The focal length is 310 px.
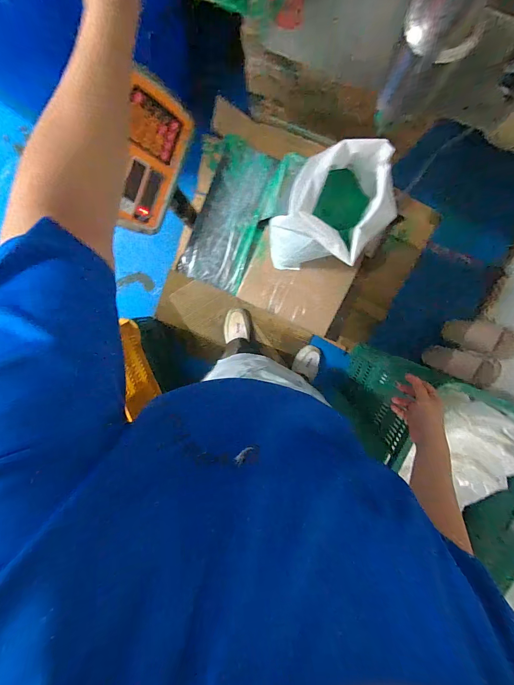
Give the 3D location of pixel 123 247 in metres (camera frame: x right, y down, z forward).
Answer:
(-0.494, -0.352, 1.131)

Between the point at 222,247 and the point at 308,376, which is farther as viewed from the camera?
the point at 308,376

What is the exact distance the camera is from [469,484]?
2.731 ft

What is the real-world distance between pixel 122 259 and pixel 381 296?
1.012 m

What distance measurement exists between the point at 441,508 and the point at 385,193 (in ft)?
1.507

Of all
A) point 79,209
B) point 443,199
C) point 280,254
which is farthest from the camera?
point 443,199

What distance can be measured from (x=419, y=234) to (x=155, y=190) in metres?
0.974

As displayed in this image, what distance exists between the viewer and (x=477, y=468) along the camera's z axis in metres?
0.820

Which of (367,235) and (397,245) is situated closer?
(367,235)

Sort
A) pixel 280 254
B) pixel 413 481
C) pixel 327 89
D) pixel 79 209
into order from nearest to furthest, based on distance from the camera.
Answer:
1. pixel 79 209
2. pixel 413 481
3. pixel 280 254
4. pixel 327 89

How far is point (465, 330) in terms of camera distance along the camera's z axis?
1090 mm

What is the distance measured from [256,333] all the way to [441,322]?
0.688 m

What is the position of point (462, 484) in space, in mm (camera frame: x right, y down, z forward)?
(557, 384, 840)

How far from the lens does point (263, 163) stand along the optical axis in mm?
654

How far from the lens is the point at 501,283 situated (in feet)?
3.898

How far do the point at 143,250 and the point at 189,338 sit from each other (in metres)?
0.374

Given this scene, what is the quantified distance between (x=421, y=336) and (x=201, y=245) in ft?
3.100

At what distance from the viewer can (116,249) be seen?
113.0 centimetres

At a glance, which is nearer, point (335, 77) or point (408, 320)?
point (335, 77)

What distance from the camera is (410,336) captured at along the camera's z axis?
123.5 cm

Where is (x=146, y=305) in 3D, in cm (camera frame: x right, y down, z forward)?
(-44.2, -15.0, 122.6)

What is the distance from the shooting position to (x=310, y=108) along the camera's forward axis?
0.770m

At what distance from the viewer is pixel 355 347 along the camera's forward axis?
1200 mm
